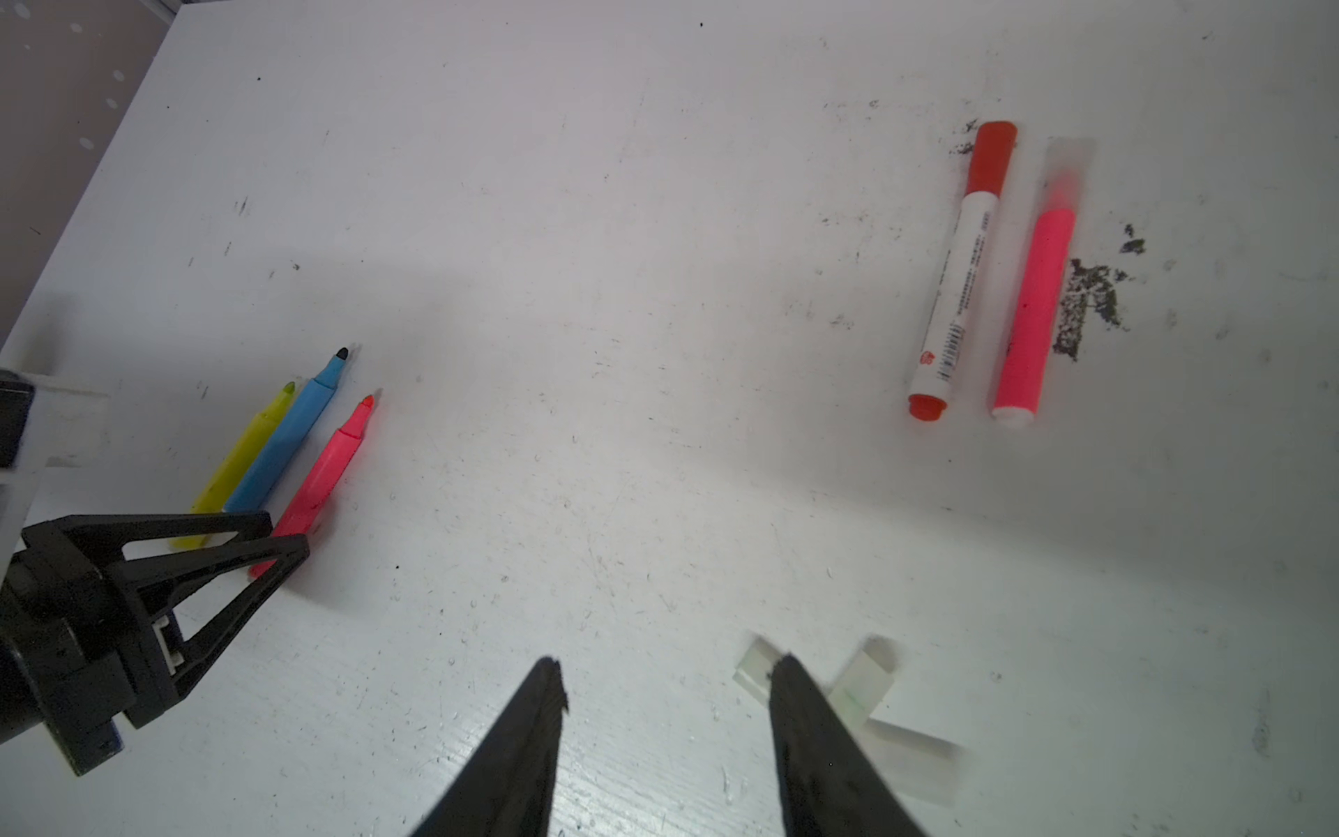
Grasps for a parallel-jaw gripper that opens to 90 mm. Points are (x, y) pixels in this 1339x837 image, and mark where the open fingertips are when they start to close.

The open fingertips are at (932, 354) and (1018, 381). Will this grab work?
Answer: No

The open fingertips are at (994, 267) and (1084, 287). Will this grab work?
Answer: Yes

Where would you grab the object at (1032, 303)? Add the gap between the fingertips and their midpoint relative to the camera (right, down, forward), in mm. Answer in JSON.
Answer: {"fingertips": [[990, 285], [1080, 302]], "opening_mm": 37, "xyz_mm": [170, -51, 219]}

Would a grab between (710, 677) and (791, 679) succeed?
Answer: Yes

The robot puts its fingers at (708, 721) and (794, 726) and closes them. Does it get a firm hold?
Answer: No

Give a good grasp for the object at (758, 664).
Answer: [[711, 673], [787, 686]]

